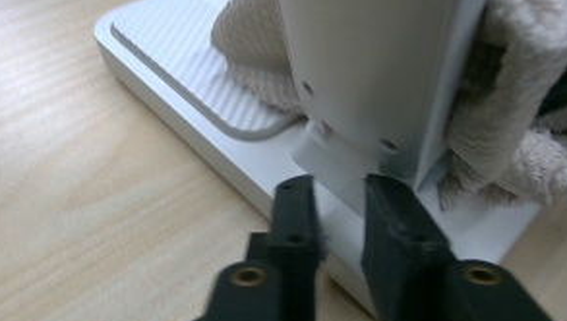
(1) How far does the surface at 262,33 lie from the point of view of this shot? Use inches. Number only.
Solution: 4.7
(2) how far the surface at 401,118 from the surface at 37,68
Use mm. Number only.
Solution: 172
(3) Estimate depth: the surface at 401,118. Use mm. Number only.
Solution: 67
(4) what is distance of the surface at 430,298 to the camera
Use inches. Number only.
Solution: 2.7
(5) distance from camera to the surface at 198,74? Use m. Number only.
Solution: 0.149
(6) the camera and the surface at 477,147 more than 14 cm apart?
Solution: No.
